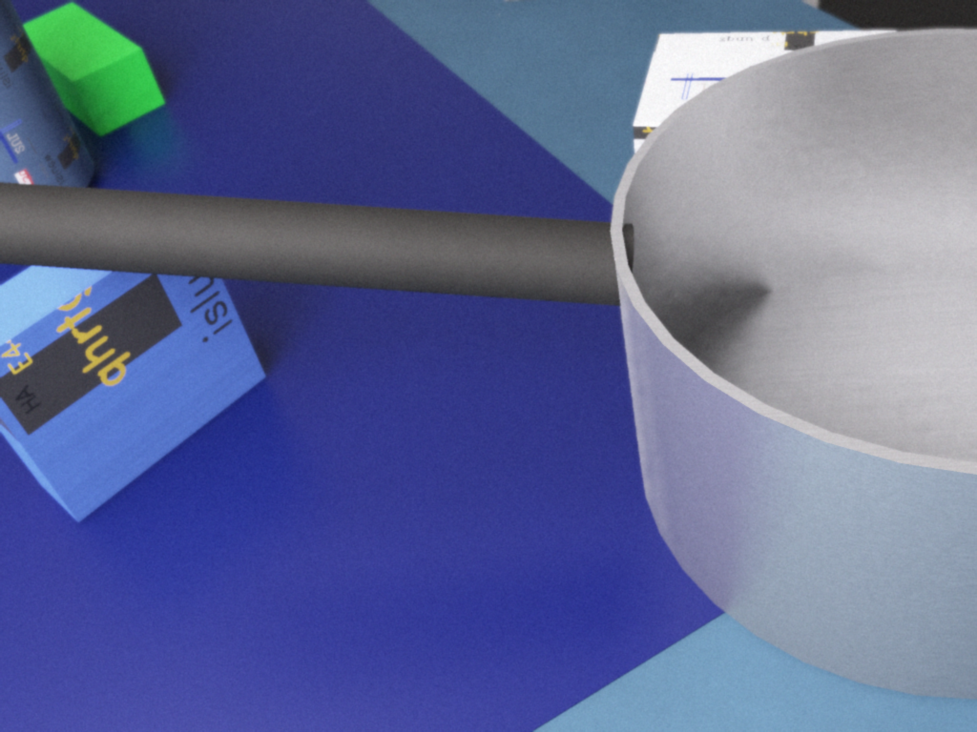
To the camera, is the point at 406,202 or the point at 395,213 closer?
the point at 395,213

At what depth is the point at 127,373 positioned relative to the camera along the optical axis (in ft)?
1.122

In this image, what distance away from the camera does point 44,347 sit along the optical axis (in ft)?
1.036

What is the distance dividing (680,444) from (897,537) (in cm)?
5.6

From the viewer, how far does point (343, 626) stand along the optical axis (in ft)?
1.012

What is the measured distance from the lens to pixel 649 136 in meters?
0.294

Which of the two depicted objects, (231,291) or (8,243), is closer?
(8,243)

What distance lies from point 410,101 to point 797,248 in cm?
22.9

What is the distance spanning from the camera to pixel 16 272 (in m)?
0.464

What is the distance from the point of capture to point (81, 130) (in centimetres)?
54.6

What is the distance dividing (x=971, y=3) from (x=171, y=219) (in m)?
1.379

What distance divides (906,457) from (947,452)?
0.123 meters

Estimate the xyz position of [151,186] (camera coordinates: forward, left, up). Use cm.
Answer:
(49.7, 16.2, 8.6)

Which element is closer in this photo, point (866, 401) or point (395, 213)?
point (395, 213)

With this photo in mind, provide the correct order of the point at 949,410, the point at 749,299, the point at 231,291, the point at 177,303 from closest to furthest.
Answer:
the point at 949,410 → the point at 177,303 → the point at 749,299 → the point at 231,291

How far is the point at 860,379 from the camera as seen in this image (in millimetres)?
338

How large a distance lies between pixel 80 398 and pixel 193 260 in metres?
0.091

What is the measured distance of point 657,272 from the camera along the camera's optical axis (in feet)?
1.049

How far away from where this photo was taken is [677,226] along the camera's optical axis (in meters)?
0.322

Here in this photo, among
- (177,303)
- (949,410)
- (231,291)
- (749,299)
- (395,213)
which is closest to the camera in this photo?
(395,213)

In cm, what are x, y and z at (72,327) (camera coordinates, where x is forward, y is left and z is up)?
(32.0, 12.9, 1.2)

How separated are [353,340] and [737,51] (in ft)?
0.590

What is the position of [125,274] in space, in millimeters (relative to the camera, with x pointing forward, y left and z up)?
(326, 114, 29)
